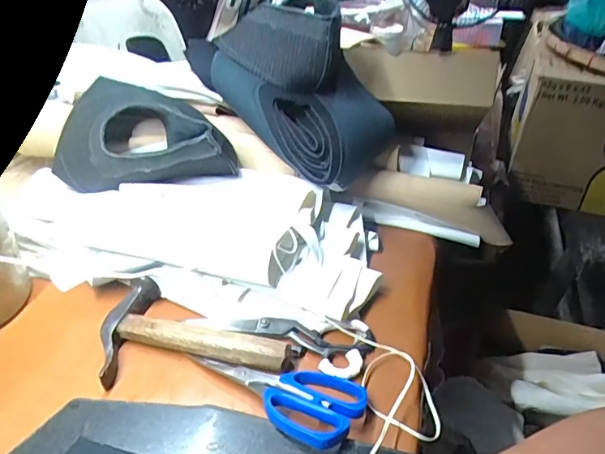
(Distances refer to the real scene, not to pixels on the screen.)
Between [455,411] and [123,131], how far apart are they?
590 mm

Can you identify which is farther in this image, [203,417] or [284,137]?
[284,137]

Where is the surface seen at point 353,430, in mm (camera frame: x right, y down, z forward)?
(43, 170, 407)

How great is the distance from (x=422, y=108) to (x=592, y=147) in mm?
511

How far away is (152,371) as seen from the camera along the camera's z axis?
456mm

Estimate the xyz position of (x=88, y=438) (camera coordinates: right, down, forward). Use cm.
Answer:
(-16.5, 16.3, 37.6)

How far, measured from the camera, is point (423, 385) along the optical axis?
44.5cm

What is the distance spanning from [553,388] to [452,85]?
49.7 cm

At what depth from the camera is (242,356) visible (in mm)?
446

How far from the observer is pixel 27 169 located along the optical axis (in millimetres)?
734

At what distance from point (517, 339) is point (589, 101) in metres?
0.423

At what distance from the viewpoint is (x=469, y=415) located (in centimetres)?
67.4

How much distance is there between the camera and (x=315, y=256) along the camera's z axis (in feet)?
1.704

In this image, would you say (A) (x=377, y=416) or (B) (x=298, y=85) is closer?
(A) (x=377, y=416)

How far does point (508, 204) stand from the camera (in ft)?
3.339

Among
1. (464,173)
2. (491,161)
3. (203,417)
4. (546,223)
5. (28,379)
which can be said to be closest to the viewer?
(203,417)

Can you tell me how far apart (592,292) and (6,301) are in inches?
40.62

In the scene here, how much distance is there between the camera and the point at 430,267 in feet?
1.887

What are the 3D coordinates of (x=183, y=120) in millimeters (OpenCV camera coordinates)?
(-132, -119, 541)

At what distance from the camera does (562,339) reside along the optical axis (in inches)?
31.91

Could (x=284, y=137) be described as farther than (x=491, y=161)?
No

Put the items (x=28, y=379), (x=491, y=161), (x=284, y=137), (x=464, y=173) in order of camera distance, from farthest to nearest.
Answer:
(x=491, y=161) > (x=464, y=173) > (x=284, y=137) > (x=28, y=379)

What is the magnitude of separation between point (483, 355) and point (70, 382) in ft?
2.218
